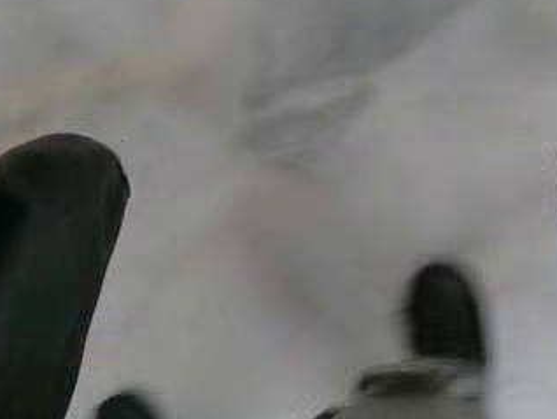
What's the camera's distance to the surface at column 130, row 390 (cm)?
Answer:
66.3 cm
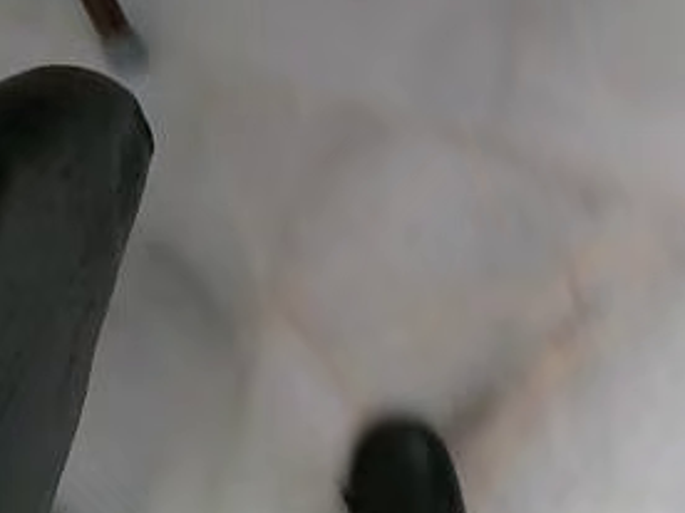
What's the camera's distance to the surface at column 204, row 87 (cm)?
Answer:
64.5 cm
